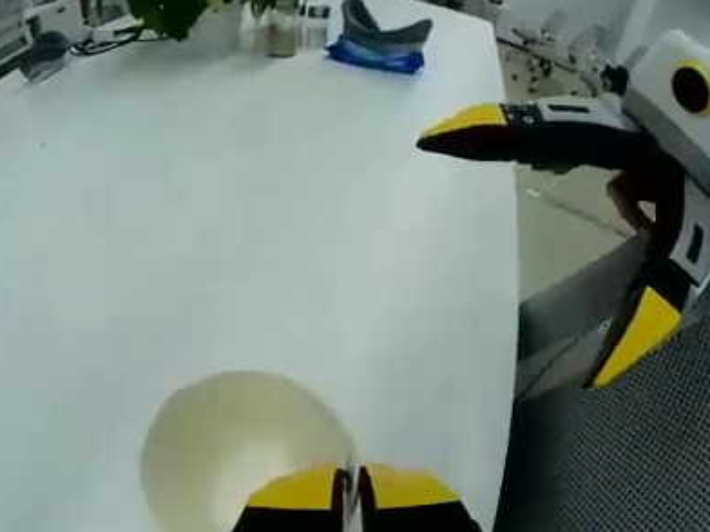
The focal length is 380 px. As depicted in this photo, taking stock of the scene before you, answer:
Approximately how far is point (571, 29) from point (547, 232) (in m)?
3.722

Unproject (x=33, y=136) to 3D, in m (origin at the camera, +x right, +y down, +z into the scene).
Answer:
(-0.478, -0.204, 0.397)

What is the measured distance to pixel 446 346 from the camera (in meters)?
0.272

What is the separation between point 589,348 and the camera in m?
0.259

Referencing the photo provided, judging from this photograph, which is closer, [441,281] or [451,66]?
[441,281]

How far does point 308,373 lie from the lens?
0.243m

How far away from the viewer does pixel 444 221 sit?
0.366m

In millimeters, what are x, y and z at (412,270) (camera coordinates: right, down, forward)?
(47, 4, 317)

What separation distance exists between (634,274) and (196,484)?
0.296 m

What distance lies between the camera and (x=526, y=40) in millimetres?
3575

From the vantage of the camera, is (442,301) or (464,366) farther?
(442,301)

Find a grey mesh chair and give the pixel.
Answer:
[663,487]

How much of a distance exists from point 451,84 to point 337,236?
493 mm

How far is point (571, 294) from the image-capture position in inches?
10.90

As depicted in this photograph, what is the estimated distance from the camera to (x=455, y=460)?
0.706ft

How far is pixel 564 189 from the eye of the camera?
202.0 centimetres

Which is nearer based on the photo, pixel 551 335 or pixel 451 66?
pixel 551 335

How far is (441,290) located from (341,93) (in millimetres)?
375
